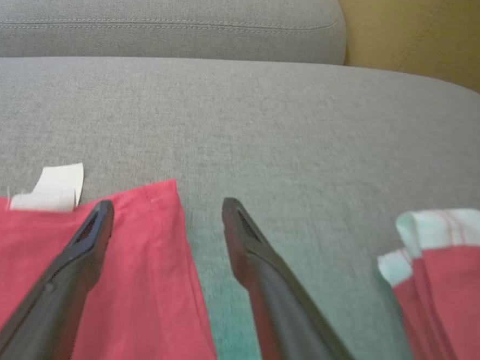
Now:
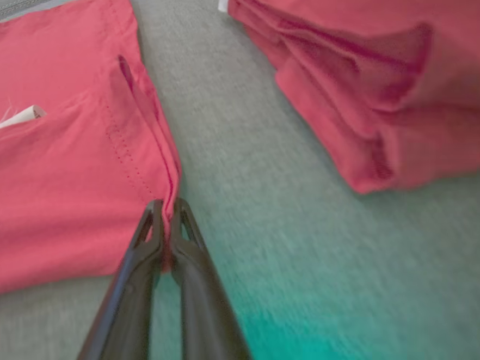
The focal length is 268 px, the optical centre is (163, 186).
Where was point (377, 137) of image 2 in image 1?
out of view
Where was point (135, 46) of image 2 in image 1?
hidden
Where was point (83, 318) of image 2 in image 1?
out of view
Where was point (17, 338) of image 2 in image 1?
out of view
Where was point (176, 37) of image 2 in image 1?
[310, 272]
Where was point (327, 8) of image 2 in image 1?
out of view
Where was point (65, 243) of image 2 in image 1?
out of view
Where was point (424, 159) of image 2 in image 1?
out of view
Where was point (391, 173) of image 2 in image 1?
out of view
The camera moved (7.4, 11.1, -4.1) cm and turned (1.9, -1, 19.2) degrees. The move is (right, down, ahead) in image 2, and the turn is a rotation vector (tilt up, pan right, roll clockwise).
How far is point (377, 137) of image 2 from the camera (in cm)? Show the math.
In image 1: out of view, so can't triangulate
Estimated depth ≈ 8.7 cm
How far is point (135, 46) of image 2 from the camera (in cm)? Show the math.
In image 1: hidden, so can't triangulate
Estimated depth ≈ 15.7 cm
